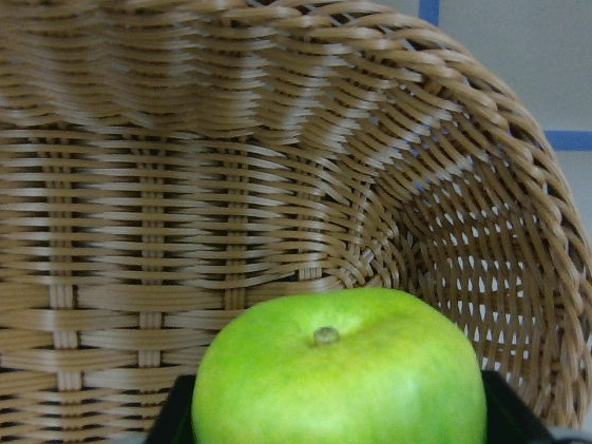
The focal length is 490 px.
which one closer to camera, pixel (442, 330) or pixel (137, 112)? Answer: pixel (442, 330)
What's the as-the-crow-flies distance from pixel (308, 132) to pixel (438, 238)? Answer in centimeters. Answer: 7.5
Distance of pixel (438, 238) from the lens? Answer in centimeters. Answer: 21.9
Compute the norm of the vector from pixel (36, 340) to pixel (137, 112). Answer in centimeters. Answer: 9.9
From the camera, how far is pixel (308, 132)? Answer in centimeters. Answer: 20.2
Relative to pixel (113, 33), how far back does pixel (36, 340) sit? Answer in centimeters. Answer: 4.7
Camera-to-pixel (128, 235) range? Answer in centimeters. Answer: 19.9
